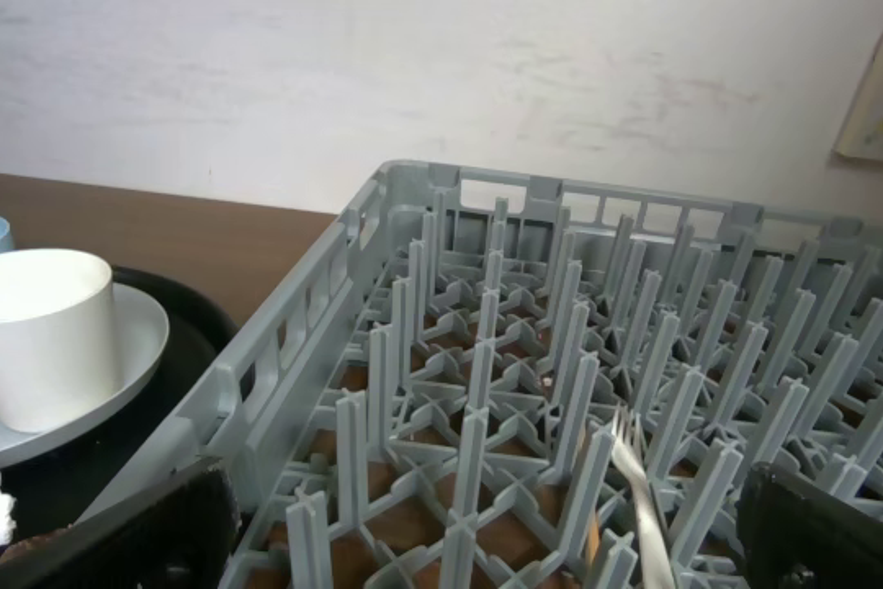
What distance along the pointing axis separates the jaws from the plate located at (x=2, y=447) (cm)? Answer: The plate located at (x=2, y=447): 13.5 cm.
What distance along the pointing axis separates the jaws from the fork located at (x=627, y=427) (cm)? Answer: The fork located at (x=627, y=427): 19.6 cm.
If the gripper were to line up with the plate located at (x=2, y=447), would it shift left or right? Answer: For the plate located at (x=2, y=447), it's left.
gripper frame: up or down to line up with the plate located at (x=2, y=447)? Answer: In the end effector's frame, the vertical direction toward the plate located at (x=2, y=447) is down.
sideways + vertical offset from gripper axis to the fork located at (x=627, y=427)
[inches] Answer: The sideways and vertical offset from the gripper's axis to the fork located at (x=627, y=427) is 3.4 in to the right and 5.7 in down.
